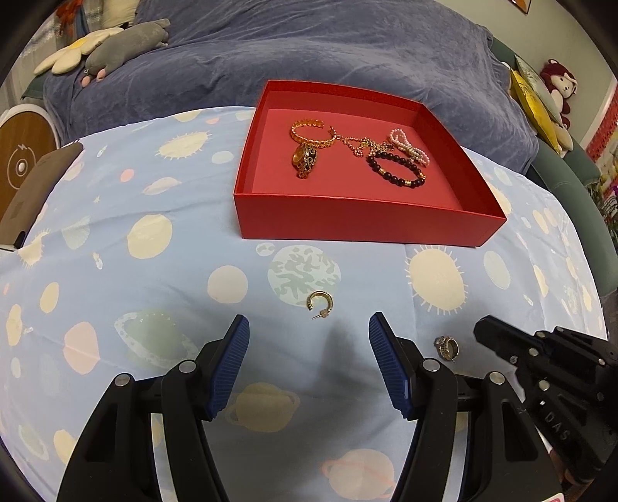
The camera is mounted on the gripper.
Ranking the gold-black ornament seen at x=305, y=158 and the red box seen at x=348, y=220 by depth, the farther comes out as the gold-black ornament.
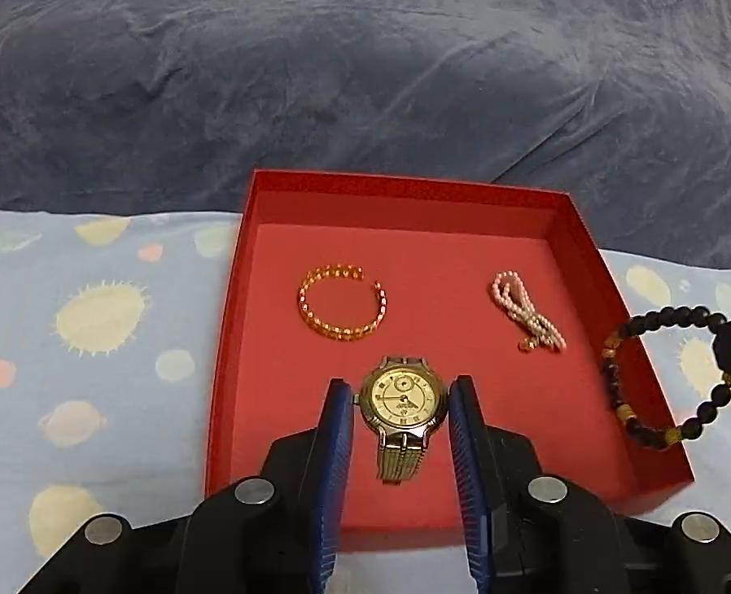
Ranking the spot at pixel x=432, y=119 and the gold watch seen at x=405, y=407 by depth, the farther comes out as the spot at pixel x=432, y=119.
